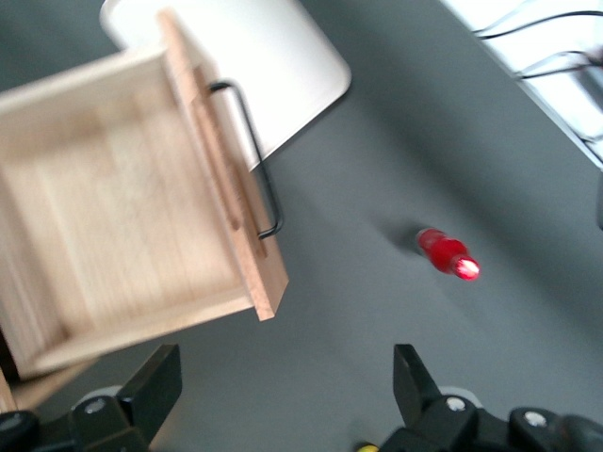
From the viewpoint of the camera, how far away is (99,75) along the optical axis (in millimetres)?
363

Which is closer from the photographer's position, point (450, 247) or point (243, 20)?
point (450, 247)

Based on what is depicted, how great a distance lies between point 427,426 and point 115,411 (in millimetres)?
81

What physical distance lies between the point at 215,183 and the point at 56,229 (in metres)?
0.255

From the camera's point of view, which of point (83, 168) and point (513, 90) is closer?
point (83, 168)

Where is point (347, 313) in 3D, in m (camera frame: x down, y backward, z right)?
(0.159, -0.666, 0.076)

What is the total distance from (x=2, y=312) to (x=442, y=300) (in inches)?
25.00

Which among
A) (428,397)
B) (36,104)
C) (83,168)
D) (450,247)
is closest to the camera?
(428,397)

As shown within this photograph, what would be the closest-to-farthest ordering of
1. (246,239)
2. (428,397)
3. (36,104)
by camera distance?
(428,397) → (246,239) → (36,104)

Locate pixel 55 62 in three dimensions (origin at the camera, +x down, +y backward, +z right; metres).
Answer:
(-0.295, -0.647, -0.451)

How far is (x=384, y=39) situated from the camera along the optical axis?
0.607 meters

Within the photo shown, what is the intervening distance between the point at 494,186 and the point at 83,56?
29.91 inches

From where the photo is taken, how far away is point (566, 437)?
0.270ft

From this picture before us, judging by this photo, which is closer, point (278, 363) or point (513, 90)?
point (513, 90)

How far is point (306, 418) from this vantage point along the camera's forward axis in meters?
0.696

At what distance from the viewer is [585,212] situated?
615 mm

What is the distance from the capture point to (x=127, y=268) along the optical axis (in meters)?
0.456

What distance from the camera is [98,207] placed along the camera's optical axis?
0.450 metres

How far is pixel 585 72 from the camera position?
0.588 meters

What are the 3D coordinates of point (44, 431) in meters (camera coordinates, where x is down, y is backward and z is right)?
(0.055, -0.096, -0.070)

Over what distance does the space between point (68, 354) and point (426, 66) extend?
659mm

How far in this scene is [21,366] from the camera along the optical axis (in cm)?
40.2

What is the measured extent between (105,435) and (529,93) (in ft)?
2.358
